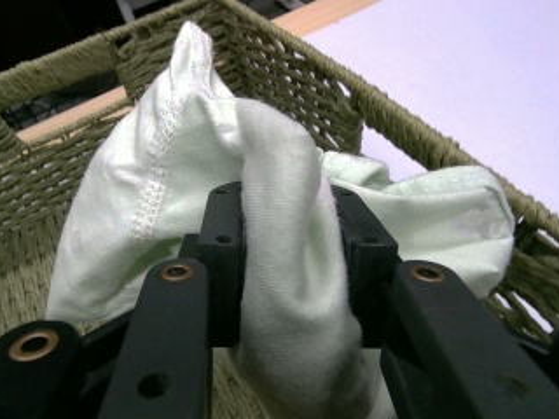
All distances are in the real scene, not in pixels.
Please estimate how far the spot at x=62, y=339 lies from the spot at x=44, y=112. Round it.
about 1.81 m
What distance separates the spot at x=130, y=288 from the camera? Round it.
about 0.13 m
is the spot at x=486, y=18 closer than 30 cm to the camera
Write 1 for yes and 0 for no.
0
